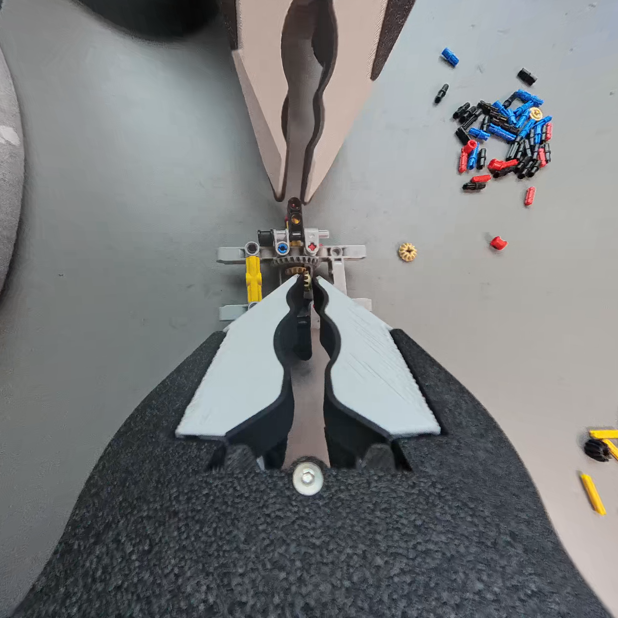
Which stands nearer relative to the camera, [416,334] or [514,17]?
[416,334]

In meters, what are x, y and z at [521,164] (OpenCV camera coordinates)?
(0.168, -0.115, 0.209)

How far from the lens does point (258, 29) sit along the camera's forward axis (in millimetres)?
111

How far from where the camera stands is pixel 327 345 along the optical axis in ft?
0.351

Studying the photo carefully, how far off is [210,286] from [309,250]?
2.53 inches

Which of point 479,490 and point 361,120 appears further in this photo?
point 361,120

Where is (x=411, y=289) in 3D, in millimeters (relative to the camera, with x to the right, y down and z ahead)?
(70, -14, 182)

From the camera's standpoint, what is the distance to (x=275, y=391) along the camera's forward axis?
7.4cm

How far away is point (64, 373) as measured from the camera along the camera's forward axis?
0.467 feet

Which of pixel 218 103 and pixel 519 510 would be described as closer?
pixel 519 510

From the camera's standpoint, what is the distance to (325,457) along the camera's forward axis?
0.155m

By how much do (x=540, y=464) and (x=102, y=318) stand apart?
0.281 meters

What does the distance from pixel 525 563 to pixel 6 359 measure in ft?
0.695

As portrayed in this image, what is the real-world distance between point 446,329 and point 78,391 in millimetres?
218

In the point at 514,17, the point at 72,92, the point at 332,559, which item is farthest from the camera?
the point at 514,17

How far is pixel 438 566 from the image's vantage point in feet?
0.137

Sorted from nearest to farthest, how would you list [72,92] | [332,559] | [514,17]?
[332,559]
[72,92]
[514,17]

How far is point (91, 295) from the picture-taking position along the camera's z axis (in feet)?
0.494

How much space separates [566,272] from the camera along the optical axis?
204 mm

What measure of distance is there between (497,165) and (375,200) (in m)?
0.105

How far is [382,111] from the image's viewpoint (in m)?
0.203

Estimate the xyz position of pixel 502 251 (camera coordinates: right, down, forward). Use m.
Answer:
(0.145, -0.043, 0.198)

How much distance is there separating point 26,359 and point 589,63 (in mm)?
499
